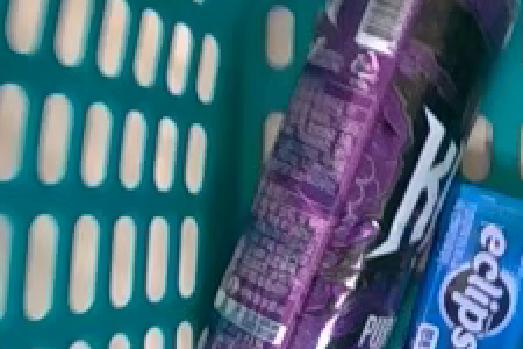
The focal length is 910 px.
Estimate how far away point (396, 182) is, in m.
0.265
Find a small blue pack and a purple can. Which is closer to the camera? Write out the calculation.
Small blue pack: at (496, 238), depth ≈ 29.2 cm
Purple can: at (417, 17), depth ≈ 25.7 cm
Comparison: 25.7 < 29.2
Answer: purple can
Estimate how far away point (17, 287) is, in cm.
21.4
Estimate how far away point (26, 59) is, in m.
0.211
